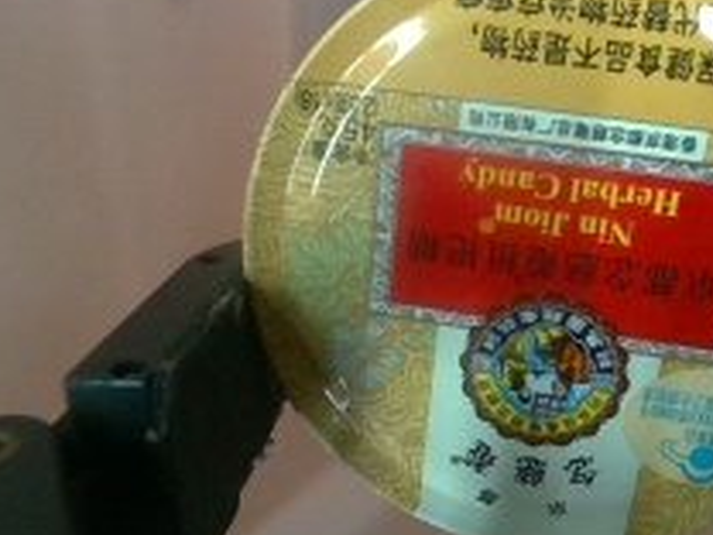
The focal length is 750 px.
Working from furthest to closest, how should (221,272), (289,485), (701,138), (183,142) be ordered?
(289,485), (183,142), (221,272), (701,138)

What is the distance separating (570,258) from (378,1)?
0.032 m

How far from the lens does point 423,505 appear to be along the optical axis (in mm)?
90

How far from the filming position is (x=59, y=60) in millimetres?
170

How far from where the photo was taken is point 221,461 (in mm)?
83

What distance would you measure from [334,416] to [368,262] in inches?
0.80

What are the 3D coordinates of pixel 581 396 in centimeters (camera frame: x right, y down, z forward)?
(2.5, 1.4, 8.0)

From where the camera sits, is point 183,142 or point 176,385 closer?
point 176,385

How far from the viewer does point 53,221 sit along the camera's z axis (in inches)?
7.40

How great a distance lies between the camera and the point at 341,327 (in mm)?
86

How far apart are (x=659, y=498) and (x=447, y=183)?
0.143 ft

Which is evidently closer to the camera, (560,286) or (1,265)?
(560,286)

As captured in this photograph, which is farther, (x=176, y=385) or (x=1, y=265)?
(x=1, y=265)

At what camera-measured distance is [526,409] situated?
82mm

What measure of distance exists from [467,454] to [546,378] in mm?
14

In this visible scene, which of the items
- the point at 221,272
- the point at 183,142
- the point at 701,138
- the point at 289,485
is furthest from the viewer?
the point at 289,485

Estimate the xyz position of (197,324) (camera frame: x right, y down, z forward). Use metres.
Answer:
(-0.016, 0.006, 0.080)

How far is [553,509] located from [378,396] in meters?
0.024

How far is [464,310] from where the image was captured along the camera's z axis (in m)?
0.081

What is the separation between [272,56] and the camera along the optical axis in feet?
0.496

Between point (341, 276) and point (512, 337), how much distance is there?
2.0 centimetres

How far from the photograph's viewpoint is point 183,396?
7.5 centimetres

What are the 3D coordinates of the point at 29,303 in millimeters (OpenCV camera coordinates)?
(-81, 9, 201)
